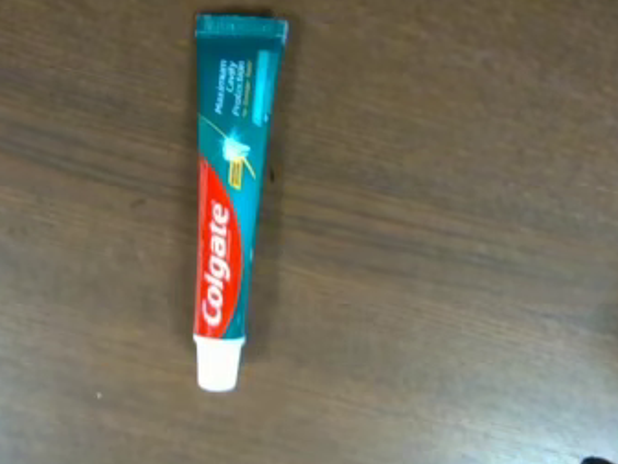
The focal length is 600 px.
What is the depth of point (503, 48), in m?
0.23
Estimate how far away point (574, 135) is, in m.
0.24
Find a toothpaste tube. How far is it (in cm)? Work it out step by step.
Pixel: (238, 41)
Endpoints: (196, 354), (243, 16)
Span in the image = √((243 − 196)² + (354 − 16)²) = 341 px
Actual span ≈ 13.1 cm
Distance = focal length × actual span ÷ span in the image = 600 × 13.1 ÷ 341 = 23.0 cm
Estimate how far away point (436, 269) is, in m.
0.26
